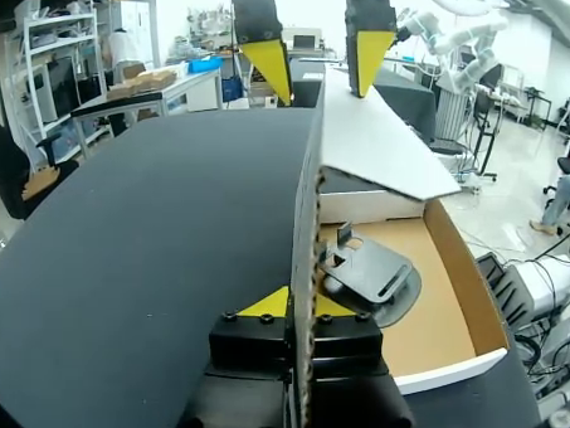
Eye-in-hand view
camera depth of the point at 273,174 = 406 mm
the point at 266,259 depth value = 270 mm
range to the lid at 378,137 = 88 mm
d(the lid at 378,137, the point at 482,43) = 1723 mm
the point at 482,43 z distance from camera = 979 mm
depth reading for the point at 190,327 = 207 mm
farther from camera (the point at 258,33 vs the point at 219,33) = The point at 219,33
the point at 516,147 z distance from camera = 2471 mm
